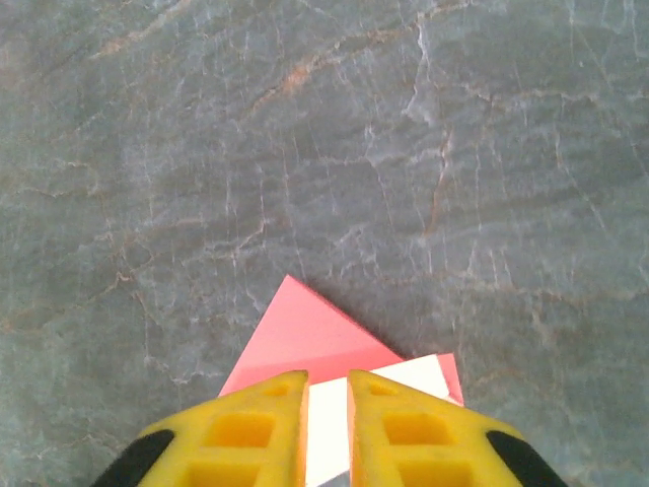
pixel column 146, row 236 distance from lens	22.5 cm
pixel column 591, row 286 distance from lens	12.5 cm
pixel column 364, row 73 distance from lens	17.5 cm
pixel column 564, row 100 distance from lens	13.6 cm
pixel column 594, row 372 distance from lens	12.1 cm
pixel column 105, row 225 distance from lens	24.4 cm
